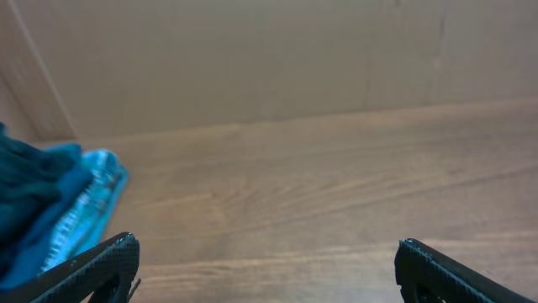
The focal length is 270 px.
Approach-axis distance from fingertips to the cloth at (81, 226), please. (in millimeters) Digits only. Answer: 181
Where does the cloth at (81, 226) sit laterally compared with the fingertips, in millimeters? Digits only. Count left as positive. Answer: +227
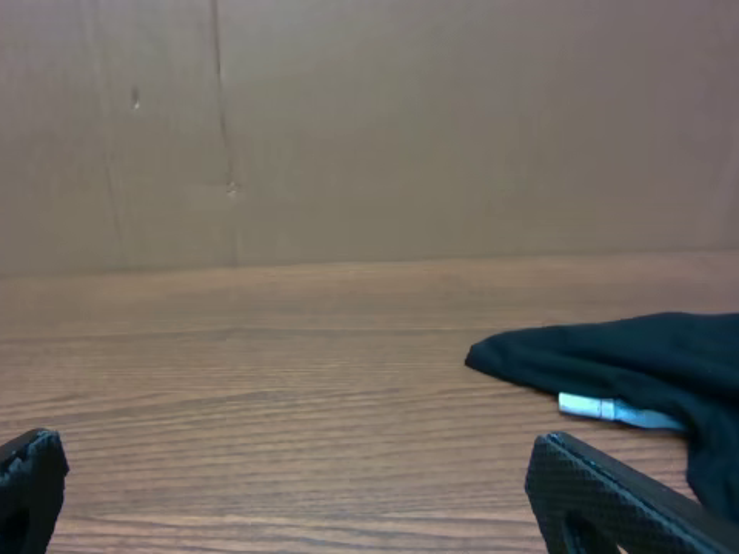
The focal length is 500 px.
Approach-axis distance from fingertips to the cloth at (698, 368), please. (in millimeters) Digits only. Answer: 210
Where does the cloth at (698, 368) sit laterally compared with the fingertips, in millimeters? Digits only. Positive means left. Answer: -273
